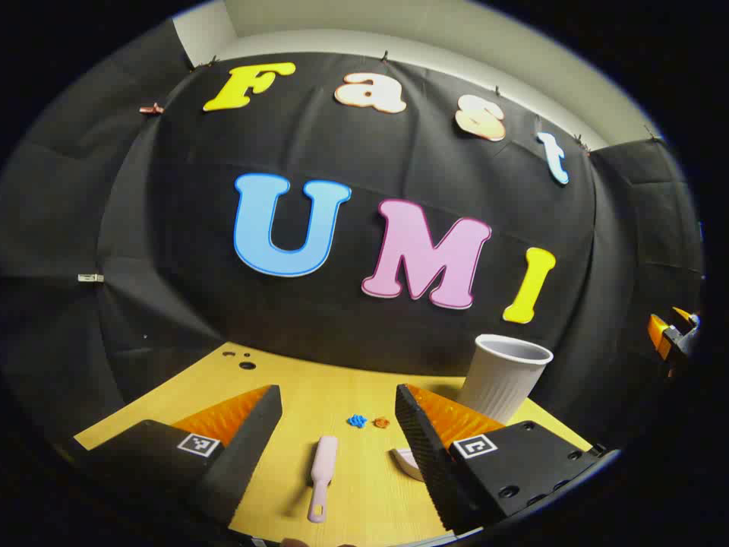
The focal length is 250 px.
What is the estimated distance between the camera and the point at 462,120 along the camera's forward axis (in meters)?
0.645

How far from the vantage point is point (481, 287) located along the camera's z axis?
682 millimetres

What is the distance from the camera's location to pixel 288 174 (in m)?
0.588

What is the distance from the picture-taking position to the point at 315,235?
60.9 centimetres

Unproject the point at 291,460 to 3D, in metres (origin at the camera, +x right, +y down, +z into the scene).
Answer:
(-0.105, 0.343, 0.267)

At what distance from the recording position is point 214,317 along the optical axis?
63.0 centimetres

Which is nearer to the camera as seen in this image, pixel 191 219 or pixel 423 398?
pixel 423 398

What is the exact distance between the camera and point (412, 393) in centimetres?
12.7

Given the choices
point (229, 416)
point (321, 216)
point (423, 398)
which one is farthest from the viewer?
point (321, 216)

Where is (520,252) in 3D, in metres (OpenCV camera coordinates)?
(0.530, -0.082, 0.696)

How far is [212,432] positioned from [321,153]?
0.705 meters

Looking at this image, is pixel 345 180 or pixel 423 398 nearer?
pixel 423 398

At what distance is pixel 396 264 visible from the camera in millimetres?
647

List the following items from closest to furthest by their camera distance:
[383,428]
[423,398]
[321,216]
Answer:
[423,398], [383,428], [321,216]

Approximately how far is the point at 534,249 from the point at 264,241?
876 millimetres

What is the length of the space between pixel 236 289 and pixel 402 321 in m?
0.490

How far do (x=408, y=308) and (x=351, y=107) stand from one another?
2.403 feet

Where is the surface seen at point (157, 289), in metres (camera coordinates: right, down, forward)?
(-0.640, 0.052, 0.553)

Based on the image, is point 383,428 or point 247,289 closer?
point 383,428

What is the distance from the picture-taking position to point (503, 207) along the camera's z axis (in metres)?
0.681

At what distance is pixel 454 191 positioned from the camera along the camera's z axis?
0.653 m

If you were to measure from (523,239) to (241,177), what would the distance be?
2.979 feet

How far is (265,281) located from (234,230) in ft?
0.607
